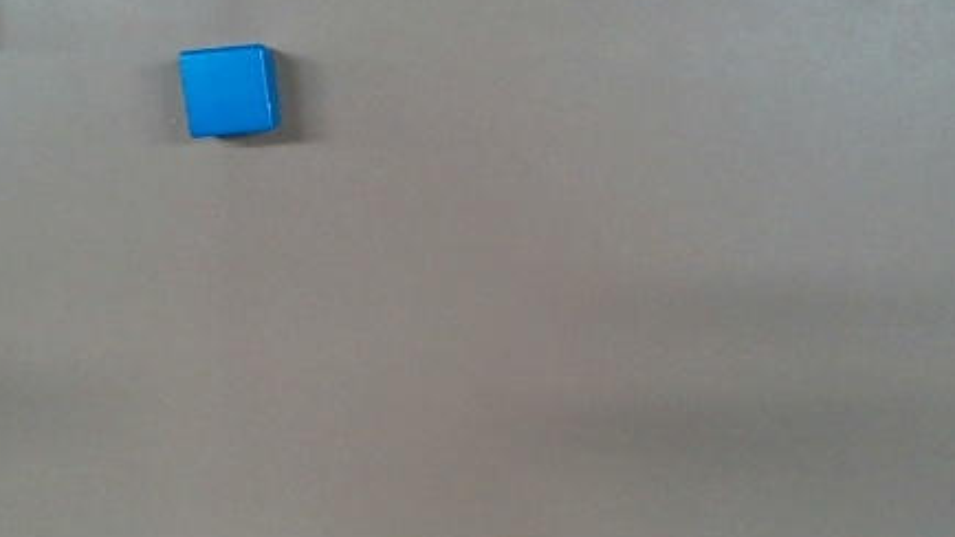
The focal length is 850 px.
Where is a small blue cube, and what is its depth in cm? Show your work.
Pixel: (227, 84)
Opposite edges: (225, 46), (234, 136)
Apparent span = √((234 − 225)² + (136 − 46)²) = 90 px
Real span ≈ 5.1 cm
Distance = focal length × real span / apparent span = 850 × 5.1 / 90 = 48.2 cm
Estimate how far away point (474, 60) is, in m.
0.54
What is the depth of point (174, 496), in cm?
61.7
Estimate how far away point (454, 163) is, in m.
0.56
